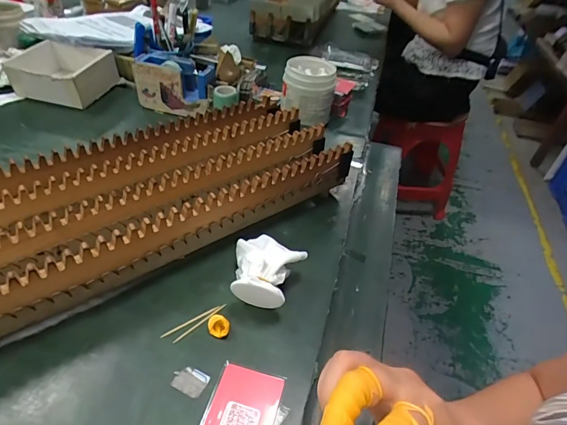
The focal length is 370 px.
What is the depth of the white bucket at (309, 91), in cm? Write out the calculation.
Edges: (308, 55), (308, 126)
True span: about 13.2 cm
Span in pixels = 126 - 55 = 71 px
Depth = focal length * true span / span in pixels = 370 * 13.2 / 71 = 68.8 cm
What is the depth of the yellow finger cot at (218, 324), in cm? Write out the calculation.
Edges: (218, 314), (218, 338)
True span: about 2.3 cm
Span in pixels = 338 - 314 = 24 px
Depth = focal length * true span / span in pixels = 370 * 2.3 / 24 = 35.5 cm
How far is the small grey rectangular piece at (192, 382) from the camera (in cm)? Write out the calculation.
Edges: (174, 372), (203, 389)
True span: about 3.0 cm
Span in pixels = sqrt((203 - 174)^2 + (389 - 372)^2) = 34 px
Depth = focal length * true span / span in pixels = 370 * 3.0 / 34 = 32.6 cm
